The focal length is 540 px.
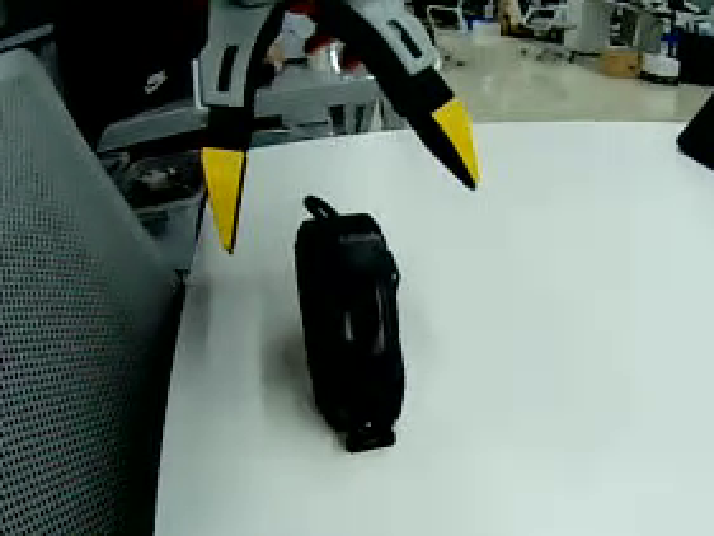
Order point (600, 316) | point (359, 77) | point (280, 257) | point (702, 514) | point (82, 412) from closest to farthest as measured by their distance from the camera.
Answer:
point (702, 514)
point (82, 412)
point (600, 316)
point (280, 257)
point (359, 77)

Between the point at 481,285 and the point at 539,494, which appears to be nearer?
the point at 539,494

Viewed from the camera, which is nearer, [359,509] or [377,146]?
[359,509]

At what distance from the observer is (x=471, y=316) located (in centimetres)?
32.4

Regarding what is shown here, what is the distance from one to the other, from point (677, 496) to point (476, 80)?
3566 mm

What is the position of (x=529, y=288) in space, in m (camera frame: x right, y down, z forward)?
(0.115, 0.013, 0.346)

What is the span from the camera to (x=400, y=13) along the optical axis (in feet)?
0.830

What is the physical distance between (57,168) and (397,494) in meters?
0.260

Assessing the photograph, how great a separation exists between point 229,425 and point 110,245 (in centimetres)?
14.3

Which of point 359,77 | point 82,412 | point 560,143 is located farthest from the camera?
point 359,77

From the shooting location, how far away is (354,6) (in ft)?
0.813

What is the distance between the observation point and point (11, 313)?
21.2cm

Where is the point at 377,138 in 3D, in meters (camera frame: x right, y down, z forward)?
(0.022, -0.150, 0.612)

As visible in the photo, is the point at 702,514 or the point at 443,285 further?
the point at 443,285

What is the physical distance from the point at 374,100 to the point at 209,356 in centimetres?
88.5

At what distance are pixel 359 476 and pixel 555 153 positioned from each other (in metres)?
0.451

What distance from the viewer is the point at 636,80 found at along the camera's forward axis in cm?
367.7

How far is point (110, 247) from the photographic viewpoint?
31.6 cm

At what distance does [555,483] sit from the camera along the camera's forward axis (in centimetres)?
21.6

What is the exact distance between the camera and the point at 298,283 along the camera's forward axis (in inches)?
9.94

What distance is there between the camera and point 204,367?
30.1 cm

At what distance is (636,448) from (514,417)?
0.064 metres

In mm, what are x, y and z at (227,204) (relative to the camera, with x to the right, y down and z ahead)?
(-65, -32, 266)
